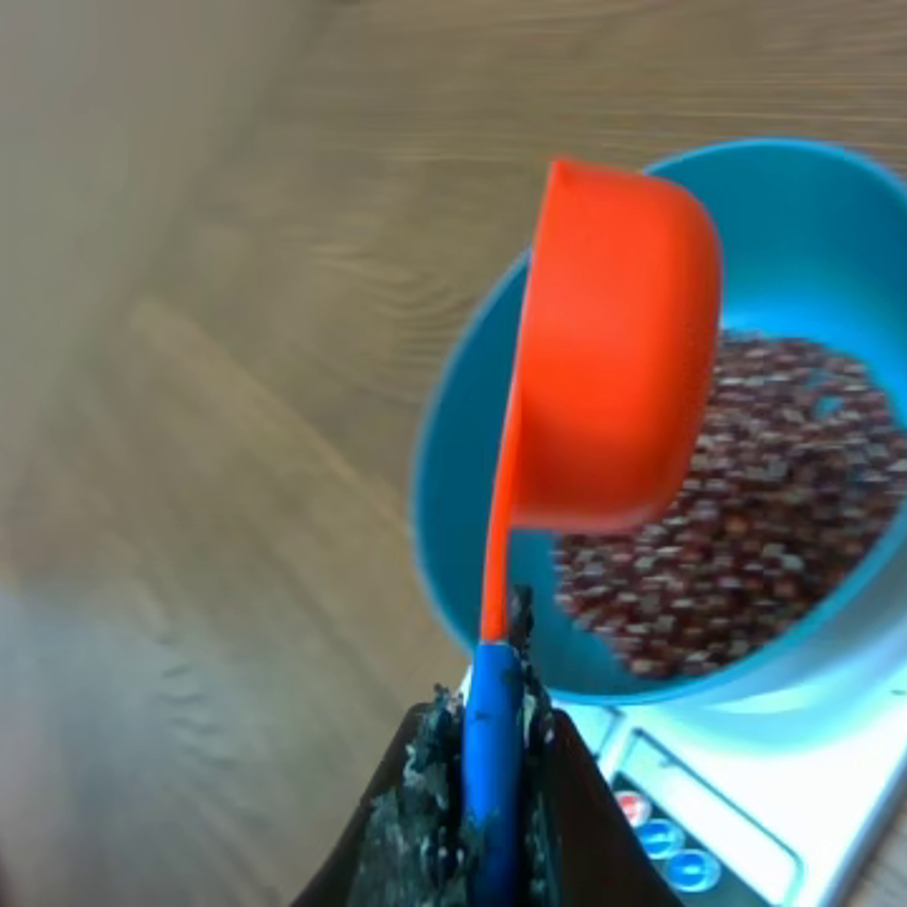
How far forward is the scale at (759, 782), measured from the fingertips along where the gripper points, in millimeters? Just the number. 106
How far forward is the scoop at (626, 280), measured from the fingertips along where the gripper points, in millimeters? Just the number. 53
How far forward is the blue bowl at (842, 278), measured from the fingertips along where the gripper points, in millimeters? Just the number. 180
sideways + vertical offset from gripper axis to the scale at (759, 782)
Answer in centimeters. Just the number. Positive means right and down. (7.1, 11.7)
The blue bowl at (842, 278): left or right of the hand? right
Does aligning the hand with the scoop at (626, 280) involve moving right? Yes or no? yes
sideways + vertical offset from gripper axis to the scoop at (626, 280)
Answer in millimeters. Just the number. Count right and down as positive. (17, -43)
